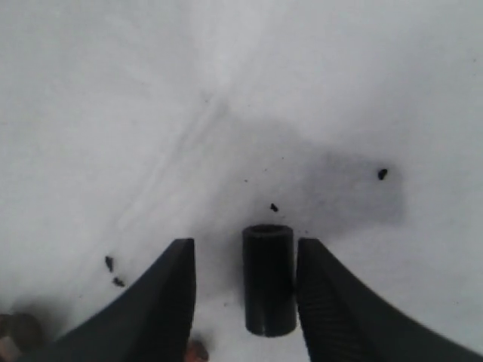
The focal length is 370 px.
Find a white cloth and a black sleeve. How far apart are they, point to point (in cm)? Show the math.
White cloth: at (114, 112), depth ≈ 13.0 cm
Black sleeve: at (269, 280), depth ≈ 12.2 cm
Difference in the image plane ≈ 7.7 cm
Depth difference = 13.0 − 12.2 = 0.8 cm
Distance = √(difference in the image plane² + depth difference²) = √(7.7² + 0.8²) = 7.7 cm
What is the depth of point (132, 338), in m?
0.066
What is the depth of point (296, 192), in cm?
13.7
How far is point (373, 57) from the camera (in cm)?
13.9
